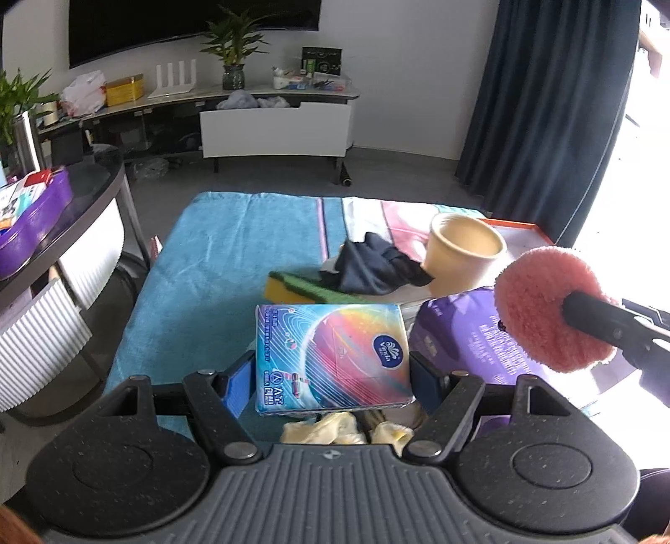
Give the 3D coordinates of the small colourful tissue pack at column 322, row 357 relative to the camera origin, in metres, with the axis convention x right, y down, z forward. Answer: (-0.005, 0.030, 0.130)
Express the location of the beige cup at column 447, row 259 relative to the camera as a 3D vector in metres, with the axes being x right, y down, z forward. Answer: (0.112, -0.027, 0.296)
